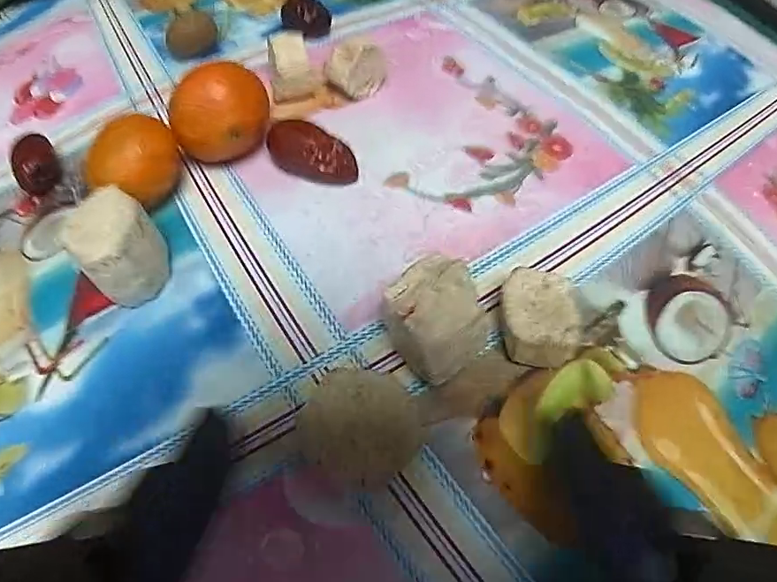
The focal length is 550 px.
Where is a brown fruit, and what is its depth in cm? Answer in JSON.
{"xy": [309, 153], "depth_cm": 15.7}
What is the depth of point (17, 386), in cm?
12.1
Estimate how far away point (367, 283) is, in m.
0.144
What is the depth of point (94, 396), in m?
0.122
